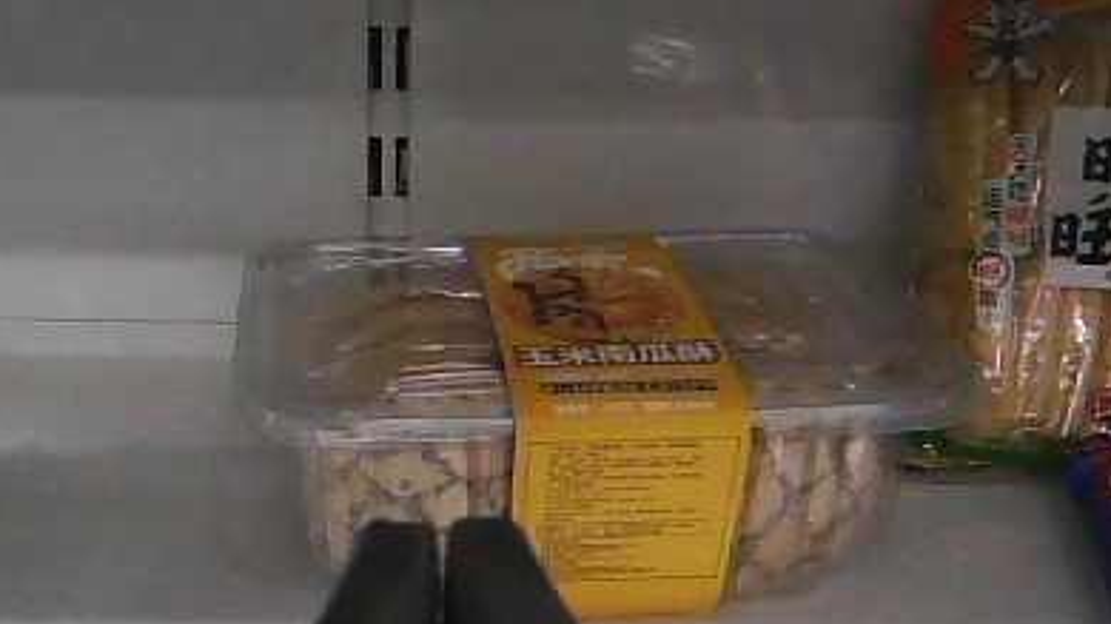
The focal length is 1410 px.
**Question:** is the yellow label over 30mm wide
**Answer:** Yes.

